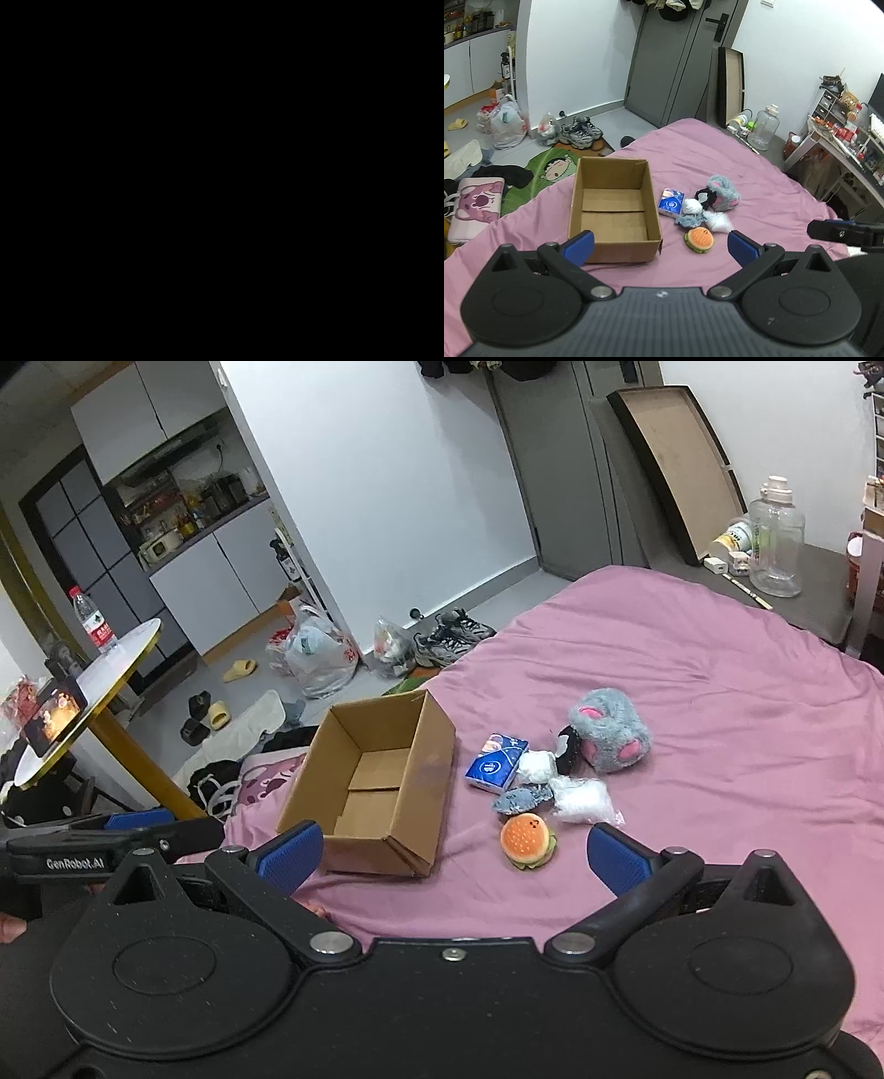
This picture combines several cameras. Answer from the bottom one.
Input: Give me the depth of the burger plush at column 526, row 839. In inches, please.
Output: 15.2 inches.
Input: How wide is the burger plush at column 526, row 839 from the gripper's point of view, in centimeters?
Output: 5.1 centimeters.
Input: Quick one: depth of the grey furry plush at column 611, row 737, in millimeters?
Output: 401 millimeters.
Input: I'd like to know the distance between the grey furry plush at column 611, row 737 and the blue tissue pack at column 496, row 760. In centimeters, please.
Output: 14.0 centimeters.
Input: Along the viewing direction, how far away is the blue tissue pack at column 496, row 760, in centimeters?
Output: 48.2 centimeters.
